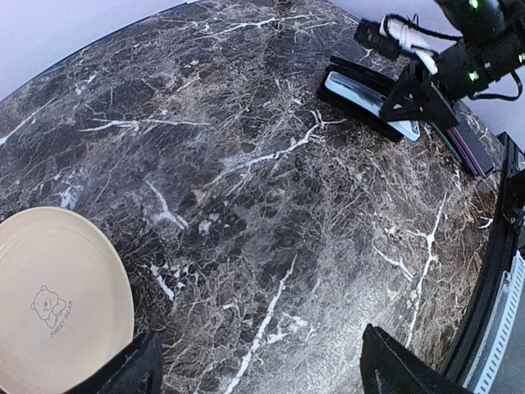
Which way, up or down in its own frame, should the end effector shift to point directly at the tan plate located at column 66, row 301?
It's down in the gripper's frame.
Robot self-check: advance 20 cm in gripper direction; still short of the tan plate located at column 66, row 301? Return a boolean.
false
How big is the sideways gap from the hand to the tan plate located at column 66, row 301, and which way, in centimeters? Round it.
That's 19 cm left.
